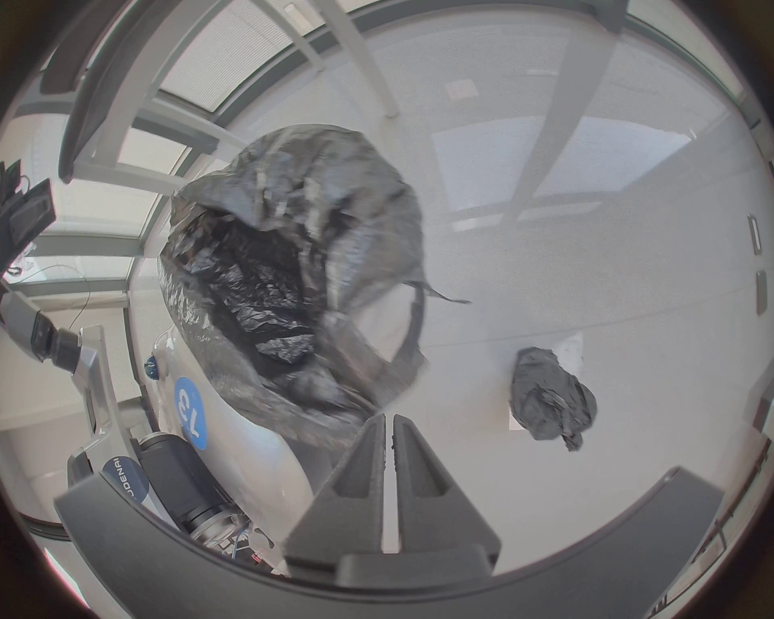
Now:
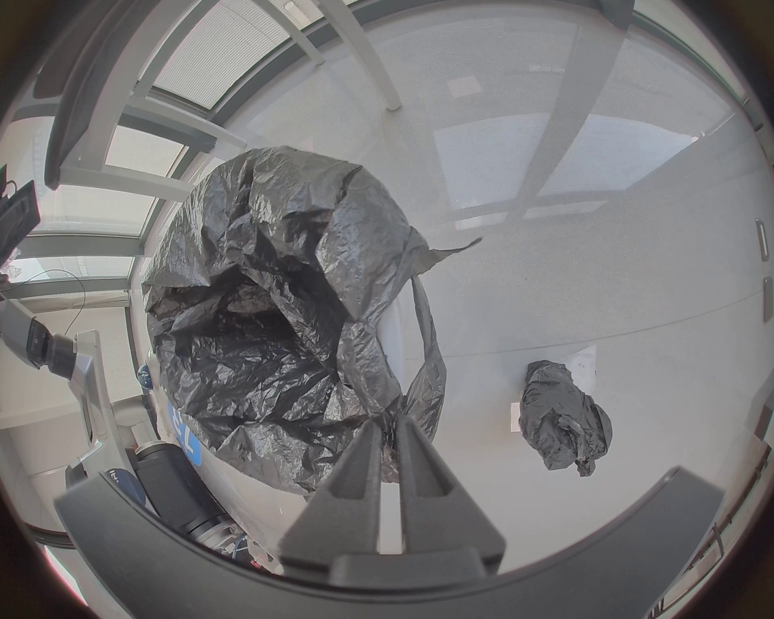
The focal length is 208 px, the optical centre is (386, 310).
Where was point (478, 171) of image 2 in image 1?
[470, 174]
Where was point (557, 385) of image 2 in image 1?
[543, 365]
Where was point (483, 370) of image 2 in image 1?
[476, 357]
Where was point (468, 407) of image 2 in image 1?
[462, 393]
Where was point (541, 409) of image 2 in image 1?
[527, 385]
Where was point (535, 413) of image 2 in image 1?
[521, 389]
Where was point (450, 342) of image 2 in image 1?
[445, 331]
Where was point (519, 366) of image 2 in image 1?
[509, 353]
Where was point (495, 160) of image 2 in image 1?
[486, 164]
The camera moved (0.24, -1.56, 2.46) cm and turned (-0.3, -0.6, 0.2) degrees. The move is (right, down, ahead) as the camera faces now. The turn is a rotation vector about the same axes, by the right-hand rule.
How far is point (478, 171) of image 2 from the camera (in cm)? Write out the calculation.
In image 1: (470, 174)
Lens distortion: too large to triangulate
Depth ≈ 25.5 cm
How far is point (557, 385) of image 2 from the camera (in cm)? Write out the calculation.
In image 1: (543, 365)
Lens distortion: too large to triangulate
Depth ≈ 16.2 cm
